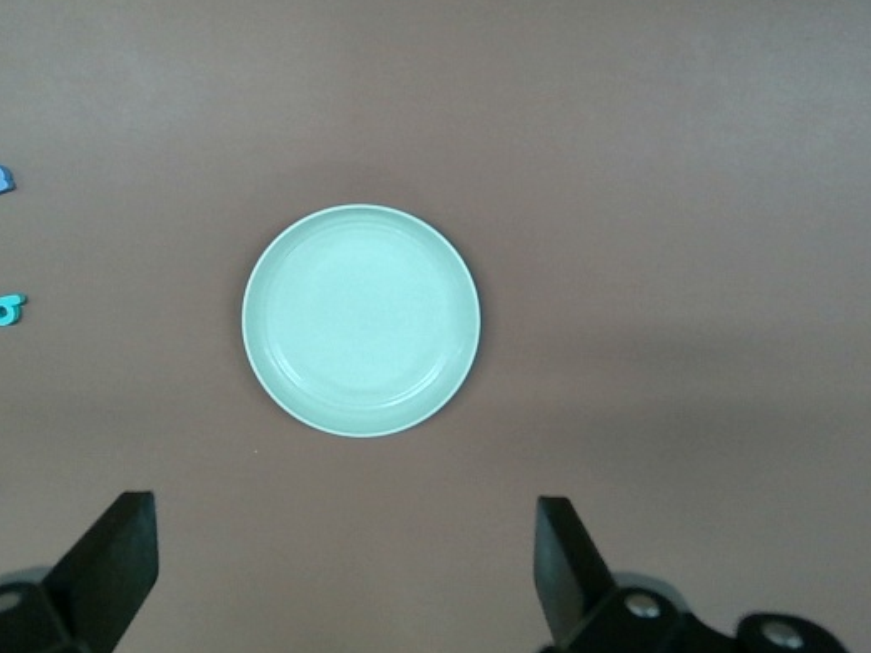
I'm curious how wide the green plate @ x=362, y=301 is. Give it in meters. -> about 0.198 meters
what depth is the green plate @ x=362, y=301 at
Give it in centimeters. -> about 55.7 centimeters
